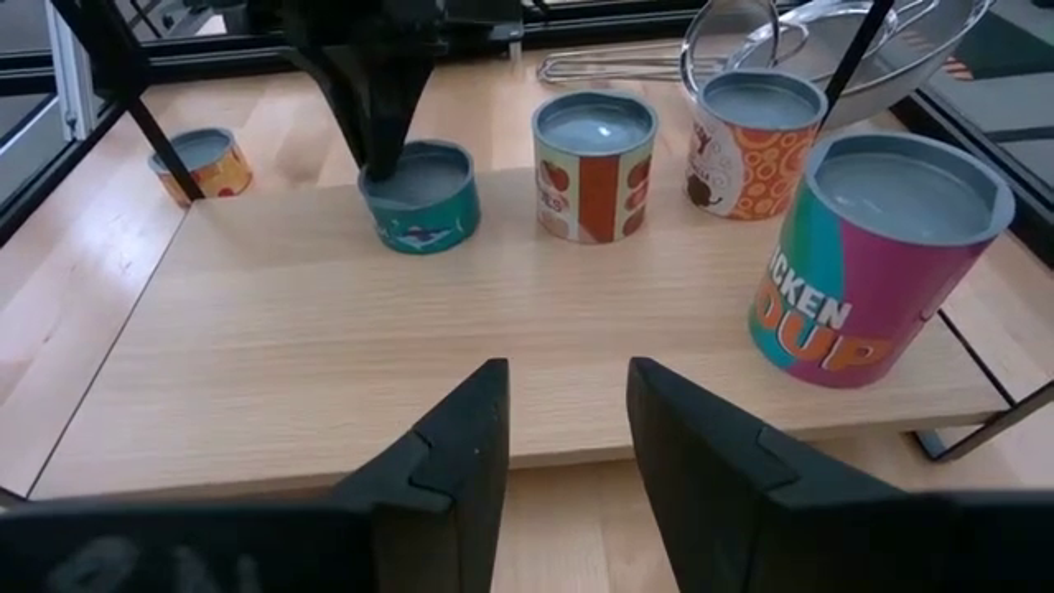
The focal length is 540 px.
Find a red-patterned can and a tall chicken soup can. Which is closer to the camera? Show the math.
Red-patterned can: pixel (593, 165), depth: about 25.8 cm
Tall chicken soup can: pixel (881, 254), depth: about 17.7 cm
Comparison: 17.7 < 25.8
Closer: tall chicken soup can
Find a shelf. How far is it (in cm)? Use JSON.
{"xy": [496, 346], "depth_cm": 25.6}
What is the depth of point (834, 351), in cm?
21.6
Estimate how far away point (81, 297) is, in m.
0.361
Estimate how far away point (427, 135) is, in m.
0.467
